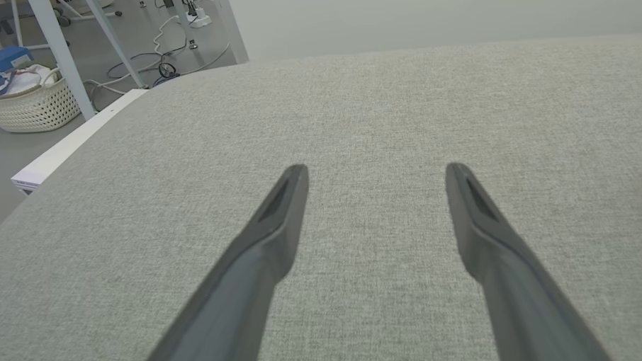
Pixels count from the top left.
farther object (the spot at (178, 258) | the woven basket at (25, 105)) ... the woven basket at (25, 105)
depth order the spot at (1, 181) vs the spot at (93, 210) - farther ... the spot at (1, 181)
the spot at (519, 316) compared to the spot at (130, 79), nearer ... the spot at (519, 316)
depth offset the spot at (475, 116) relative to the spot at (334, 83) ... -87 mm
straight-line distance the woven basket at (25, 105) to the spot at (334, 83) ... 1273 mm
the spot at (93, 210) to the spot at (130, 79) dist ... 1359 mm
